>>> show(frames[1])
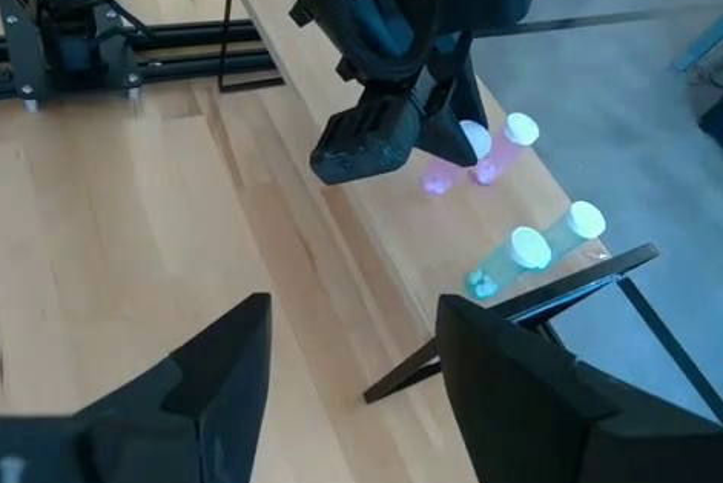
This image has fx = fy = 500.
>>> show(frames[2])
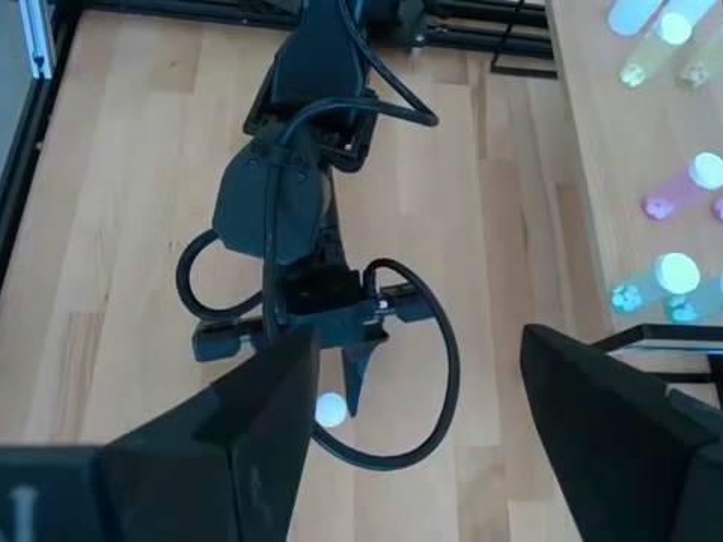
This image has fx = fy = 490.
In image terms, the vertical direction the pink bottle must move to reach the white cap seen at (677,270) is down.
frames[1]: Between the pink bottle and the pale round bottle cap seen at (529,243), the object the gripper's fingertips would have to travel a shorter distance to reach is the pale round bottle cap.
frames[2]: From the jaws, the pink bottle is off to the right as seen in the photo.
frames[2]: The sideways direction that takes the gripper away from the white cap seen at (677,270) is left.
